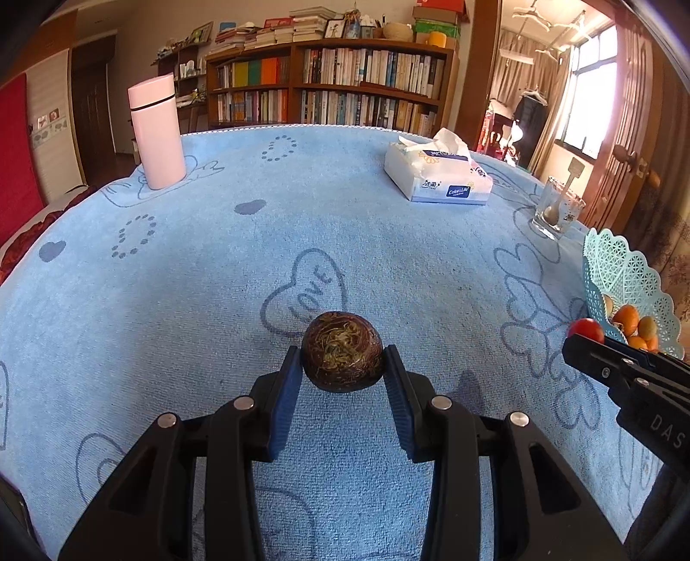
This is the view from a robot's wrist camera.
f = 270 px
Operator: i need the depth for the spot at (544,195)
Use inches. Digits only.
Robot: 11.2
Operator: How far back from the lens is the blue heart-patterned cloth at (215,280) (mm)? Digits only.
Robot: 183
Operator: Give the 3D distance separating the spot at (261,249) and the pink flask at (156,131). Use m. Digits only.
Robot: 0.239
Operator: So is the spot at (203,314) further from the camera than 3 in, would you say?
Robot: yes
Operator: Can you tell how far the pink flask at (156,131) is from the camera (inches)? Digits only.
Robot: 9.2
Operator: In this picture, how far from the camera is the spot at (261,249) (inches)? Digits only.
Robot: 8.2
